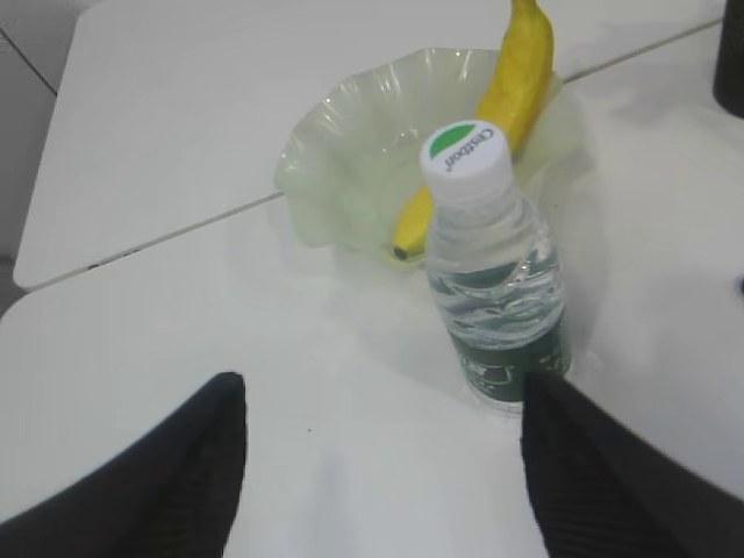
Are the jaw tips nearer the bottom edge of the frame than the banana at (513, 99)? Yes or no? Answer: Yes.
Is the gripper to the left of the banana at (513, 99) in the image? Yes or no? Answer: Yes.
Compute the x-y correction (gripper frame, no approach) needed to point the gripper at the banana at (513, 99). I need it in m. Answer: Move 0.093m to the right and 0.034m up.
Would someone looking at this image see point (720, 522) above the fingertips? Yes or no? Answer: No.
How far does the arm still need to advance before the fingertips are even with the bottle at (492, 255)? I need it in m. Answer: That'd be 0.111m.
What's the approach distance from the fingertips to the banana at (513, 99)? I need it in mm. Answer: About 311mm, forward only.
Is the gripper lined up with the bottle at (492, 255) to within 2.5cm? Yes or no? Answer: No.
